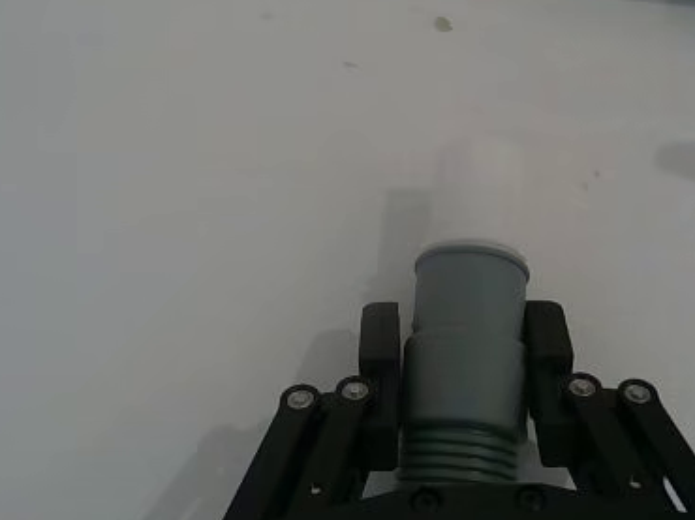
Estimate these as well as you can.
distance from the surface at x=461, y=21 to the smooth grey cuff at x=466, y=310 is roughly 89 millimeters
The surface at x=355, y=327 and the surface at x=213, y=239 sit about 39 millimeters from each other.
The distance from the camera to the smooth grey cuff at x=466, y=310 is 156 millimeters.
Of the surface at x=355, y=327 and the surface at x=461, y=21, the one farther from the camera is the surface at x=461, y=21.
